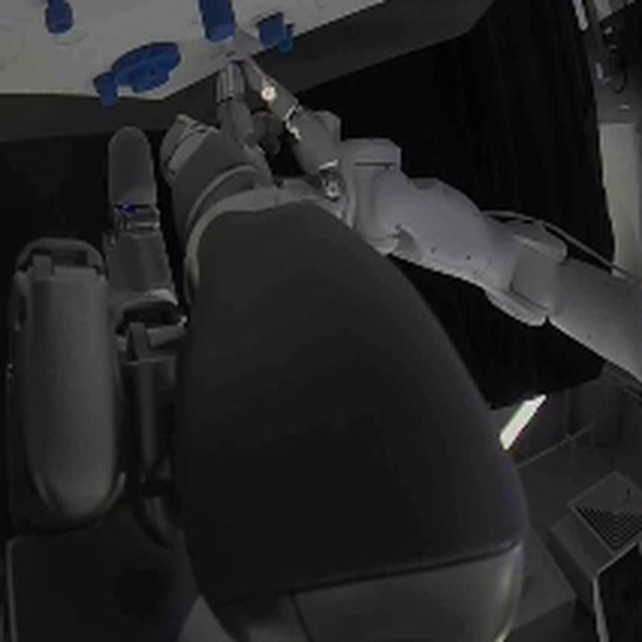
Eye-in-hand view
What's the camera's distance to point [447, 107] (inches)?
50.9 in, roughly.

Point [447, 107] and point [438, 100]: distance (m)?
Roughly 0.035 m.

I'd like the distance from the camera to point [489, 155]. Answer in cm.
The depth is 132.5 cm.

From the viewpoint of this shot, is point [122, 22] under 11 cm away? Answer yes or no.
no

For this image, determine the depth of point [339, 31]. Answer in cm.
Somewhere near 44.5 cm.

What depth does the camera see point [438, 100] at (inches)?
The depth is 50.7 in.

